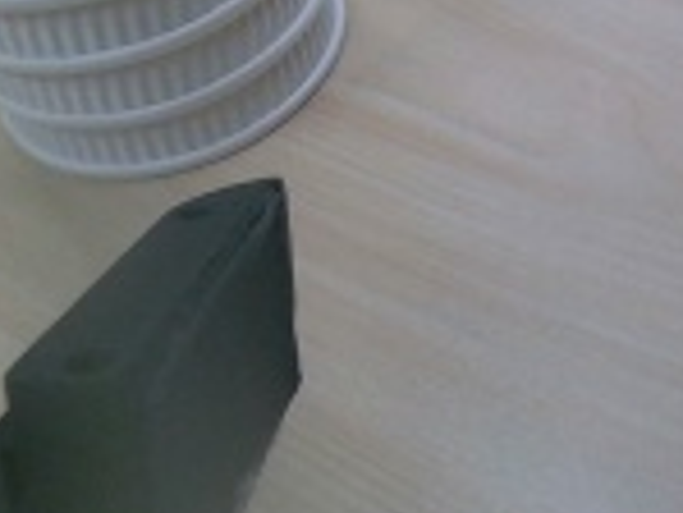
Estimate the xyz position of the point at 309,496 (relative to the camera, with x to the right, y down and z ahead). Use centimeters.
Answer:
(-0.4, 3.7, 16.2)

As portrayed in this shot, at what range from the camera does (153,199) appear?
8.28 inches

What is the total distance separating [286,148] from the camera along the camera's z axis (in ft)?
0.691

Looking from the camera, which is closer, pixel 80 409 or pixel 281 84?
pixel 80 409

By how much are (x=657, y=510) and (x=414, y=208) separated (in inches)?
2.93

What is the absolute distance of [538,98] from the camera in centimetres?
20.3

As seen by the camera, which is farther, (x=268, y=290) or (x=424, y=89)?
(x=424, y=89)

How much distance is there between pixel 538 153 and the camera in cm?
19.3

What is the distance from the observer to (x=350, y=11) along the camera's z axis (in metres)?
0.234

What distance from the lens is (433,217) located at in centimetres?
19.0

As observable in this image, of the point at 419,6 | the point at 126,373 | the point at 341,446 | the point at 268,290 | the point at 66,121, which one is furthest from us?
the point at 419,6

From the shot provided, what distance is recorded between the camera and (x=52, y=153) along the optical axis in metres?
0.218

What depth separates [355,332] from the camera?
179 mm

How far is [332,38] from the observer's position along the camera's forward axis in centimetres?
21.9

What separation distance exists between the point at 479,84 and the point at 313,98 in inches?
1.40

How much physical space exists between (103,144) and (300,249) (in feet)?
0.152

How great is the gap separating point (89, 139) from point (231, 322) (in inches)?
5.10

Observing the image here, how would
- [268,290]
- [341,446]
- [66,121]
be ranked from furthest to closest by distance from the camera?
[66,121], [341,446], [268,290]

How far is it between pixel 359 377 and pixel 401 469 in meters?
0.019

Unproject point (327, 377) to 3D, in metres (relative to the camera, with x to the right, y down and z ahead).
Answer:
(-0.001, 0.020, 0.174)

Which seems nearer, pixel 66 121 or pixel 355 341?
pixel 355 341

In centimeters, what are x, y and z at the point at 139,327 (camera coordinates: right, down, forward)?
(-1.4, 0.5, 7.8)
